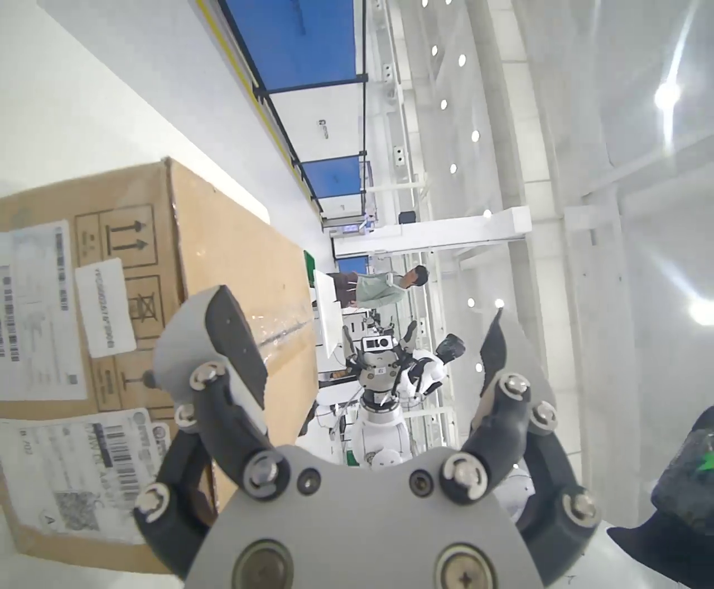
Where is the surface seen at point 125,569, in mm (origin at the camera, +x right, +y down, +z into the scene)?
(-143, 164, 138)

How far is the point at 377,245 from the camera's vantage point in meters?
6.23

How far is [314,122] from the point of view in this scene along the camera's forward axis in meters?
3.13

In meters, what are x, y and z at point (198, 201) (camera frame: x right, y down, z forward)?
(-0.099, -0.056, 0.155)

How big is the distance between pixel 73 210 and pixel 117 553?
19.8 centimetres

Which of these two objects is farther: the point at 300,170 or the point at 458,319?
the point at 458,319

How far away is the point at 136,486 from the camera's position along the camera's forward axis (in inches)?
5.38

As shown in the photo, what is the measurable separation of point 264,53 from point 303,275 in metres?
2.81

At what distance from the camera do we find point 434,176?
6.90 meters

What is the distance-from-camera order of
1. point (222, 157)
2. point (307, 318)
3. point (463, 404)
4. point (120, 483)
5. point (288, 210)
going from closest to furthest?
point (120, 483), point (307, 318), point (222, 157), point (288, 210), point (463, 404)

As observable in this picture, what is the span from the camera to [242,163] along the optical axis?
2.17 m

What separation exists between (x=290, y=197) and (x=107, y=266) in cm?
381.7

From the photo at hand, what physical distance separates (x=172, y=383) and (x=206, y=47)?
8.283 ft

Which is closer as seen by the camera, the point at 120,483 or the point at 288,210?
the point at 120,483

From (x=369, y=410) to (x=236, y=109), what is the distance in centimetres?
260.3

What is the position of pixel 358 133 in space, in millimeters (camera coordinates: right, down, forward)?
(-79, -2095, 3412)

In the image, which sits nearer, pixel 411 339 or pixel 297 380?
pixel 297 380

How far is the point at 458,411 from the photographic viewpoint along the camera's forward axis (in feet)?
21.43

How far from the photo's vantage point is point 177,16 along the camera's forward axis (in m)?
1.35

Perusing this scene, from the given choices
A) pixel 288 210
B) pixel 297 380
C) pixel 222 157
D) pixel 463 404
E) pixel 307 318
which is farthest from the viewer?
pixel 463 404

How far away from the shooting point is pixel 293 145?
353.5cm

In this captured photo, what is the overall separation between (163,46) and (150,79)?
275 mm

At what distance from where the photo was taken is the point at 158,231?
0.13 metres
